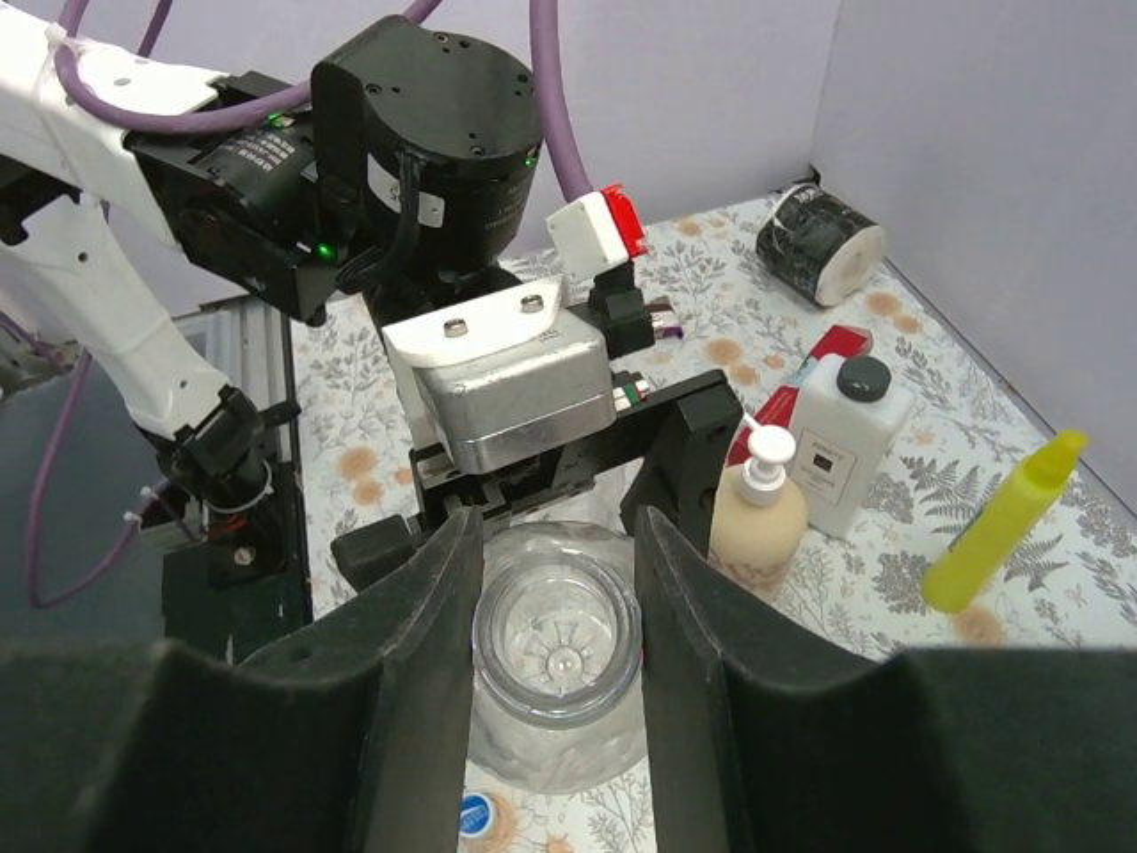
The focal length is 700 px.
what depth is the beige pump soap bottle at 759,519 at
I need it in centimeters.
Estimated at 49.0cm.
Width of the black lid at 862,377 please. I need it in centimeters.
Around 3.6cm, I'd say.
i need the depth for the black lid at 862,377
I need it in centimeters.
49.5cm, roughly.
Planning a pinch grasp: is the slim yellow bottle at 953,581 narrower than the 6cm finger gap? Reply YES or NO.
YES
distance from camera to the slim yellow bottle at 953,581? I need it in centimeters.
Its depth is about 53.9cm.
